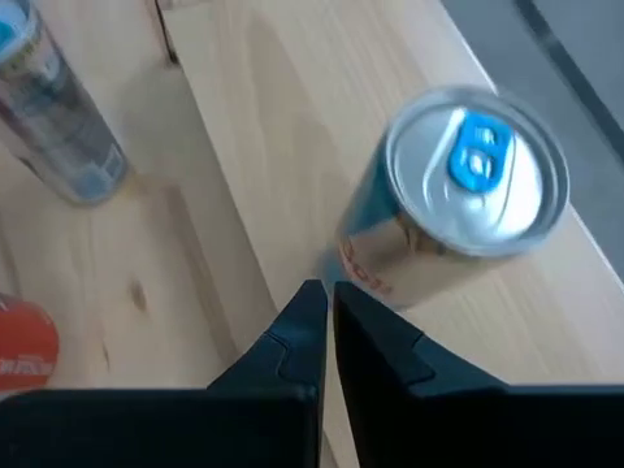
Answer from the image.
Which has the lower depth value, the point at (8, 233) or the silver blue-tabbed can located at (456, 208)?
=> the silver blue-tabbed can located at (456, 208)
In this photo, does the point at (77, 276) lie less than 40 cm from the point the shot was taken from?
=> yep
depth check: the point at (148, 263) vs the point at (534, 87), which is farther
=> the point at (534, 87)
